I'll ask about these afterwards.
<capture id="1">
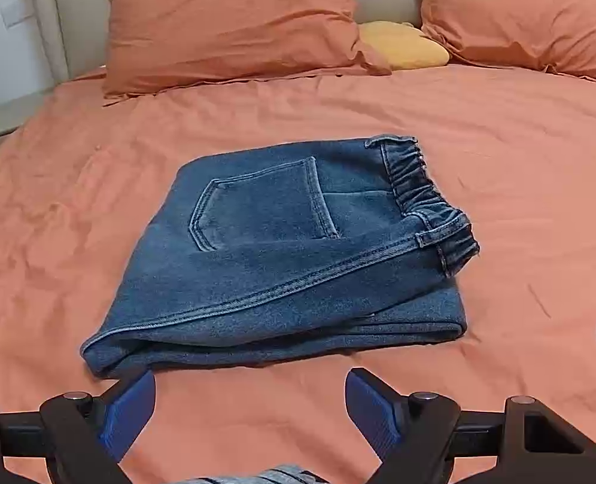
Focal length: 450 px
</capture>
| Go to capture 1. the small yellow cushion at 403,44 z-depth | 0.963 m |
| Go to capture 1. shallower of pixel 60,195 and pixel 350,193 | pixel 350,193 |
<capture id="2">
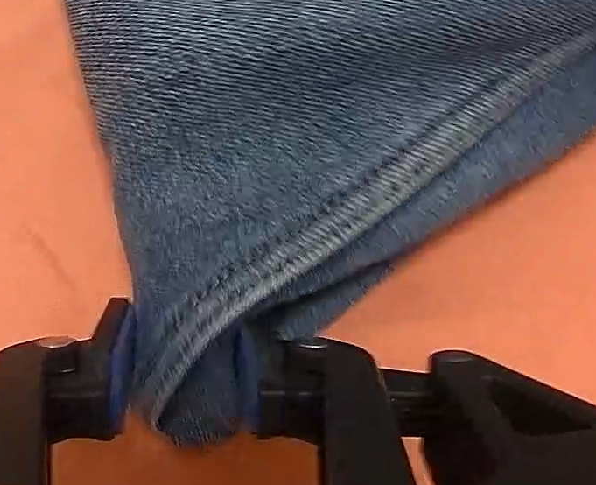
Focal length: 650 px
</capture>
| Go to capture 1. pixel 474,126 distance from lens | 0.686 m |
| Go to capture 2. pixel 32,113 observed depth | 0.166 m |
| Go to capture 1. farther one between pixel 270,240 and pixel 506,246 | pixel 506,246 |
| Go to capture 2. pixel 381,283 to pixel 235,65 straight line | 0.063 m |
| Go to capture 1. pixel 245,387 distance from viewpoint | 0.340 m |
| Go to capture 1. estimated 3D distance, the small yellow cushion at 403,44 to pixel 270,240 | 0.792 m |
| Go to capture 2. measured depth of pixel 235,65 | 0.126 m |
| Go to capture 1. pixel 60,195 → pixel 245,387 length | 0.477 m |
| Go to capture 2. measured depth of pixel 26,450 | 0.070 m |
